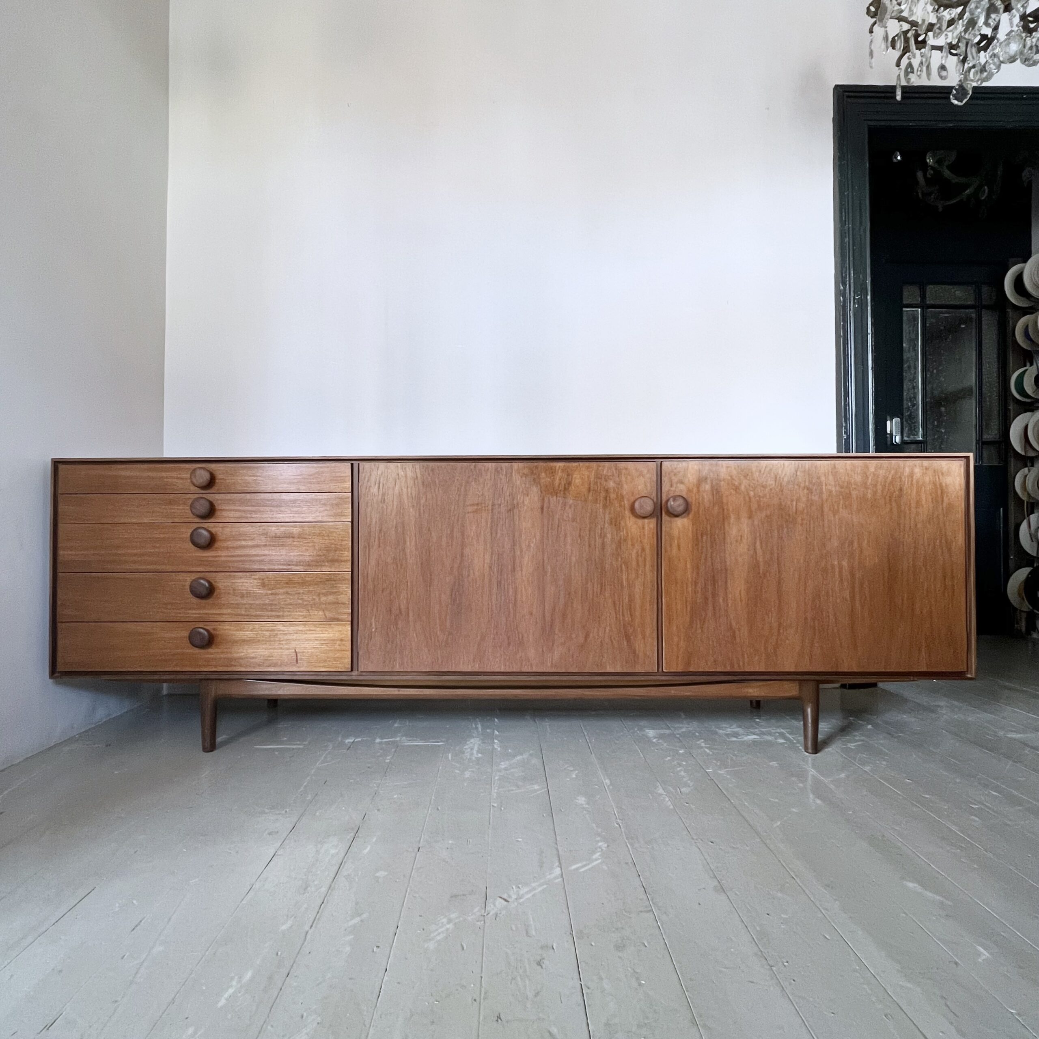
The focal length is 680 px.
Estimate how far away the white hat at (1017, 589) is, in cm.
355.7
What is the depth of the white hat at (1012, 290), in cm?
362.1
